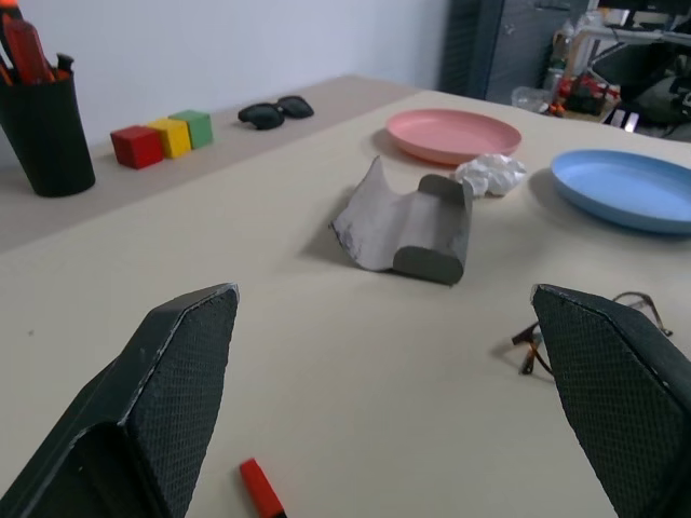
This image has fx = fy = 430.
| measured distance the surface at (181, 447) to the surface at (109, 385) | 17 mm |
| measured distance the surface at (654, 379) to the surface at (666, 383) | 2 mm |
| measured distance the surface at (63, 181) to the surface at (368, 149) | 371 mm |
| the surface at (666, 383) camera distance | 60 mm |
